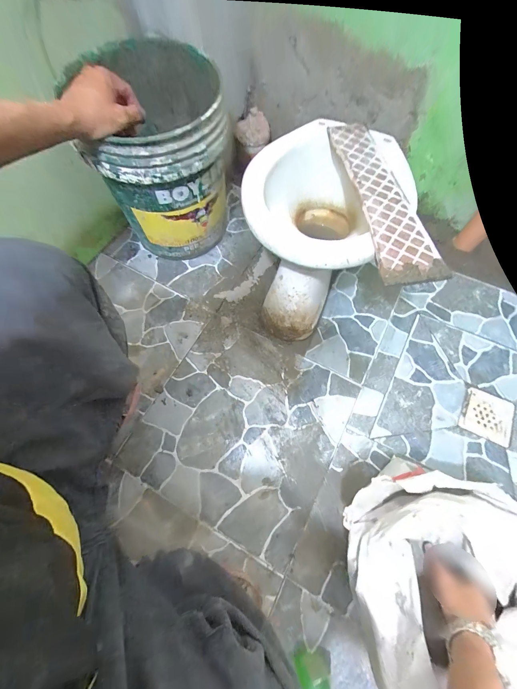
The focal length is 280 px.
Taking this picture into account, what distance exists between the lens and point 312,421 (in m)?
0.598

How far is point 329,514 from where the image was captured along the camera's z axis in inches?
21.14

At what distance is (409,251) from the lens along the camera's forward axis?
0.432m

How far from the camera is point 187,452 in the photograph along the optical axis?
0.579 meters

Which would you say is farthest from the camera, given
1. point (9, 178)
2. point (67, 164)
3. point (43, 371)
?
point (9, 178)

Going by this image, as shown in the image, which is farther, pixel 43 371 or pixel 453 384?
pixel 453 384

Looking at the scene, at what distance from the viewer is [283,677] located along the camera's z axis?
0.227 metres

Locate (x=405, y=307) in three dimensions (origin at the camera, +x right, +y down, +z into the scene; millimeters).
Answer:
(372, -92, 700)

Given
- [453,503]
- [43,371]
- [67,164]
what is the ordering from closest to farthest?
[43,371], [453,503], [67,164]

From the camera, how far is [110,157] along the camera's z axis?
480 millimetres

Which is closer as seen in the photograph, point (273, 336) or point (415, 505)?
point (415, 505)

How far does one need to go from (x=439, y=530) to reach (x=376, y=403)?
23.8 centimetres

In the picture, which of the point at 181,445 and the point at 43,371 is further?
the point at 181,445

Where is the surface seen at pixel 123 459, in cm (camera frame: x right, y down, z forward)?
(-27.7, 23.6, 56.8)

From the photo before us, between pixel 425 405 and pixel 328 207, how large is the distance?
0.530 meters

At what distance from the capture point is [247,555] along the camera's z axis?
20.08 inches

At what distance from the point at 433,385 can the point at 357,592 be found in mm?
447

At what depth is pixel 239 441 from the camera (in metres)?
0.583

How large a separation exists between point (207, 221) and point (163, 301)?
22.5 centimetres

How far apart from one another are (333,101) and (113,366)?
873 millimetres

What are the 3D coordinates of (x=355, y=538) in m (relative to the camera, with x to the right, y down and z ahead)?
(0.147, 0.293, 0.418)

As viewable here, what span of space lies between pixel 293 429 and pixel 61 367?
0.441 meters

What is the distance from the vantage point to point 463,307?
2.270 ft
